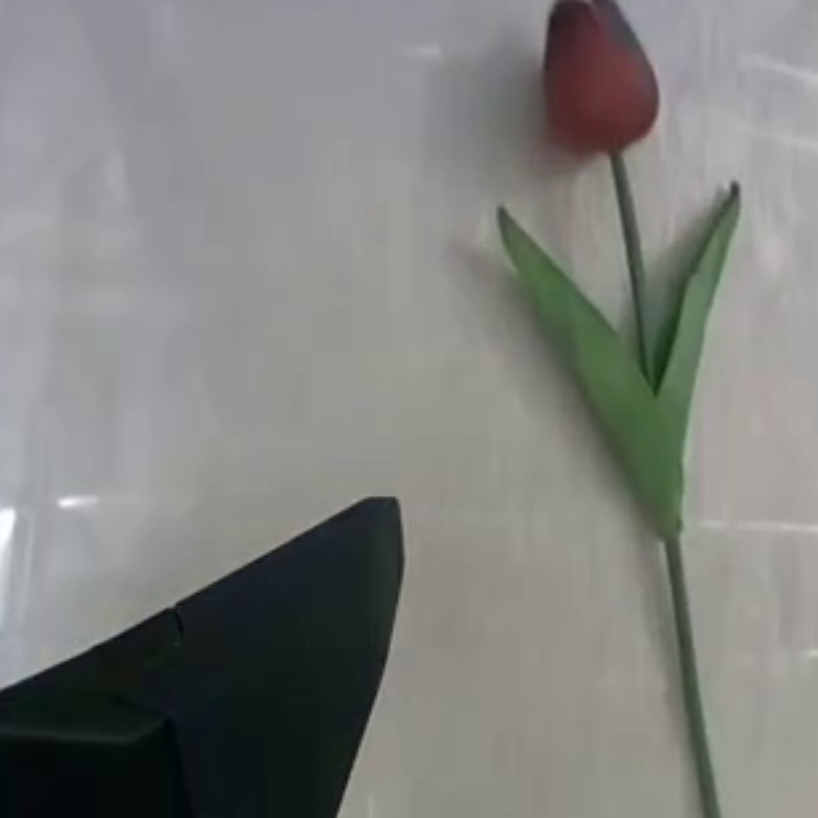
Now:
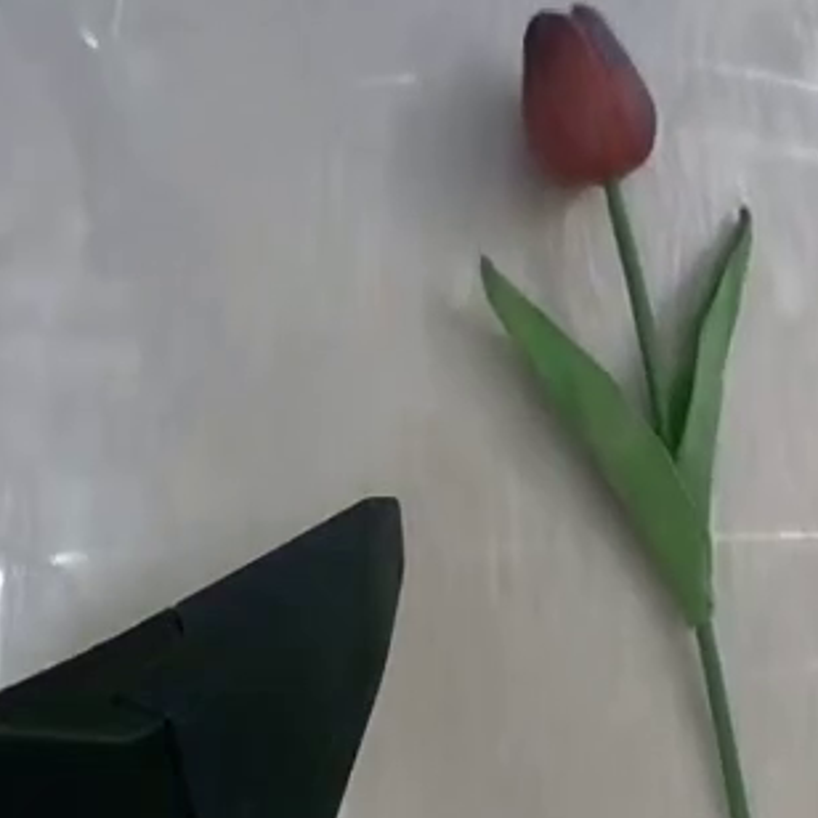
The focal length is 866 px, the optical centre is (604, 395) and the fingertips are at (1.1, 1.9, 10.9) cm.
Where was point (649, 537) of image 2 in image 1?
[628, 457]
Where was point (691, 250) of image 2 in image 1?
[686, 213]
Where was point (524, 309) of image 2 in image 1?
[534, 254]
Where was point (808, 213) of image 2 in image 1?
[793, 191]
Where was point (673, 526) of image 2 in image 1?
[649, 443]
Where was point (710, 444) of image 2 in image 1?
[689, 383]
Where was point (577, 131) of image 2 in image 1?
[589, 104]
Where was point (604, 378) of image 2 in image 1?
[600, 321]
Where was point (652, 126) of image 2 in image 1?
[655, 105]
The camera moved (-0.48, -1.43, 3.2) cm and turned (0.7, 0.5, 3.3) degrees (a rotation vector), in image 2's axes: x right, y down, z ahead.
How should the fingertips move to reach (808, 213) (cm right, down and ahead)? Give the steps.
Same point in image 1: (793, 191)
Lens distortion: small
With the camera's turn undone = (793, 191) rotated by (-0.7, -0.5, -3.3) degrees = (773, 192)
Shift in x = 773 − 808 = -35 px
Pixels from centre = 773 − 604 = 169 px
Depth = (focal length × move right − pixels from centre × move ahead) / shift = (866 × (-0.48) − 169 × 3.2) / (-35) = (-415.68 − 540.8) / (-35) = -956.48 / (-35) = 27.3 cm
Right of the camera = (x − centre x) × depth / focal length = (808 − 604) × 27.3 / 866 = 6.4 cm
Down from the camera = (y − centre y) × depth / focal length = (213 − 395) × 27.3 / 866 = -5.7 cm
Offset = (right, down, depth) − fingertips = (6.4, -5.7, 27.3) − (1.1, 1.9, 10.9) = (5.3, -7.6, 16.4) cm
Between the fingers? no
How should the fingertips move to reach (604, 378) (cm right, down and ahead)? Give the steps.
Same point in image 1: (600, 321)
Lens distortion: small
With the camera's turn undone = (600, 321) rotated by (-0.7, -0.5, -3.3) degrees = (589, 332)
Shift in y = 332 − 378 = -46 px
Pixels from centre = 332 − 395 = -63 px
Depth = (focal length × move down − pixels from centre × move ahead) / shift = (866 × (-1.43) − (-63) × 3.2) / (-46) = (-1238.38 − (-201.6)) / (-46) = -1036.78 / (-46) = 22.5 cm
Right of the camera = (x − centre x) × depth / focal length = (604 − 604) × 22.5 / 866 = 0.0 cm
Down from the camera = (y − centre y) × depth / focal length = (378 − 395) × 22.5 / 866 = -0.4 cm
Offset = (right, down, depth) − fingertips = (0.0, -0.4, 22.5) − (1.1, 1.9, 10.9) = (-1.1, -2.3, 11.6) cm
Between the fingers? no
